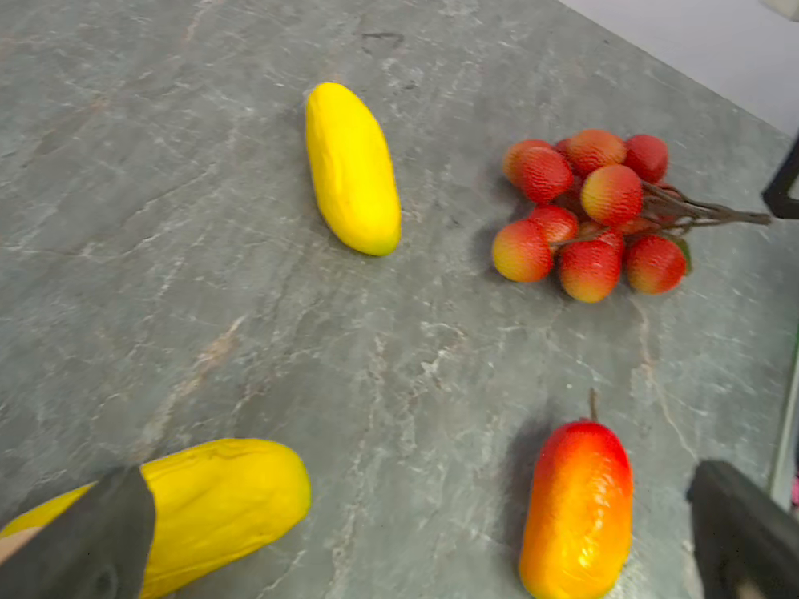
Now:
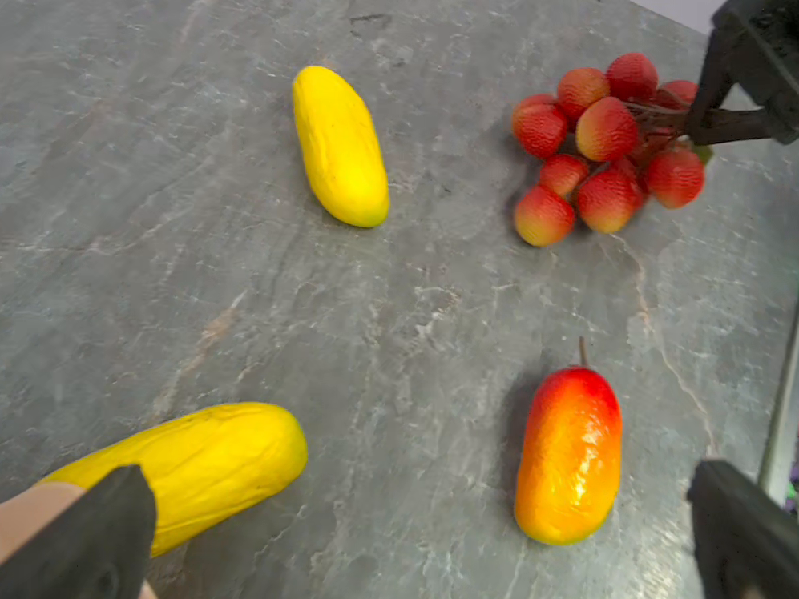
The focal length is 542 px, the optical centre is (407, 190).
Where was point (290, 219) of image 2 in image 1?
[295, 239]
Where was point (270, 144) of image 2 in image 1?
[276, 158]
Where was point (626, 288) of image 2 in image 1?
[630, 338]
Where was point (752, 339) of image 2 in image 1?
[749, 399]
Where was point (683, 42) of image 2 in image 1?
[685, 93]
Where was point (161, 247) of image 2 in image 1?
[158, 258]
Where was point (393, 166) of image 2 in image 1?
[403, 193]
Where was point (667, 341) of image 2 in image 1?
[668, 396]
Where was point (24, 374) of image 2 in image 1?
[3, 388]
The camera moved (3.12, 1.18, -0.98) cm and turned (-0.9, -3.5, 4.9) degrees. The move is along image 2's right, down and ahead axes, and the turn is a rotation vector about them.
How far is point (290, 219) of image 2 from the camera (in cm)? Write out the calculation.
In image 1: (295, 239)
Lens distortion: small
Without the rotation = (295, 239) rotated by (0.9, 3.5, -4.9) degrees = (333, 238)
Shift in x = 333 - 290 = 43 px
Pixels from centre = 333 - 407 = -74 px
Depth = (focal length * move right - pixels from centre * move ahead) / shift = (542 * 3.12 - (-74) * (-0.98)) / 43 = (1691.04 - 72.52) / 43 = 1618.52 / 43 = 37.6 cm
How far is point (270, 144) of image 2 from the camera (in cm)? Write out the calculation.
In image 1: (276, 158)
Lens distortion: small
Without the rotation = (276, 158) rotated by (0.9, 3.5, -4.9) degrees = (308, 160)
Shift in x = 308 - 270 = 38 px
Pixels from centre = 308 - 407 = -99 px
Depth = (focal length * move right - pixels from centre * move ahead) / shift = (542 * 3.12 - (-99) * (-0.98)) / 38 = (1691.04 - 97.02) / 38 = 1594.02 / 38 = 41.9 cm
